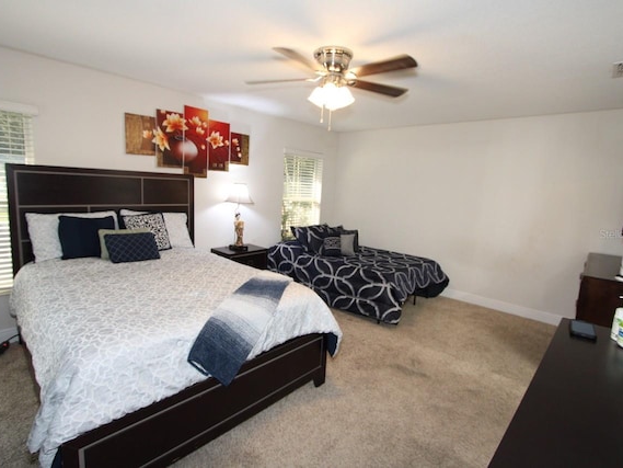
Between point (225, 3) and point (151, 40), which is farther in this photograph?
point (151, 40)

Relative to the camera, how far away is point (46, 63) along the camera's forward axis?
279cm

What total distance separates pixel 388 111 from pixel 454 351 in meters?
2.78

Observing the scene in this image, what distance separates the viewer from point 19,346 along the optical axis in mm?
2772

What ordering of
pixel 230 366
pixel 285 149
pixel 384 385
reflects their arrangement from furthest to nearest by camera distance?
pixel 285 149, pixel 384 385, pixel 230 366

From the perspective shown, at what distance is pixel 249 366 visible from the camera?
6.56 ft

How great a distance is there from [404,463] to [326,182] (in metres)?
4.47

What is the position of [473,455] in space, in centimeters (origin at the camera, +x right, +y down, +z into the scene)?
(95, 130, 198)

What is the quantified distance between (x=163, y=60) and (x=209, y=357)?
8.02 ft

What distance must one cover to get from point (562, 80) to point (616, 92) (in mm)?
712

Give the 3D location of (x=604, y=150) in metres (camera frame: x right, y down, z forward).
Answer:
(3.15, -0.89, 3.67)

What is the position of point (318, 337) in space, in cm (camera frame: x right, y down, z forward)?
(5, 76, 247)

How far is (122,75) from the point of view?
3.19 metres

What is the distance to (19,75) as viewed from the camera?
2.67m

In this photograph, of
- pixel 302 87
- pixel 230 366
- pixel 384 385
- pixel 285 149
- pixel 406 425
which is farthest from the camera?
pixel 285 149

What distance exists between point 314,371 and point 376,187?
360cm

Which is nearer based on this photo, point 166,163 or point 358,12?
point 358,12

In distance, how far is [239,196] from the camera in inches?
164

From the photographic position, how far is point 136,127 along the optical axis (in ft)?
11.1

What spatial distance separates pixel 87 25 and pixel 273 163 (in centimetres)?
285

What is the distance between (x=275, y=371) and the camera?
218 cm

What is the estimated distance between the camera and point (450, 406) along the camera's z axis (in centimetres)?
241

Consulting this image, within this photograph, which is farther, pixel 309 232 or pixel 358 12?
pixel 309 232
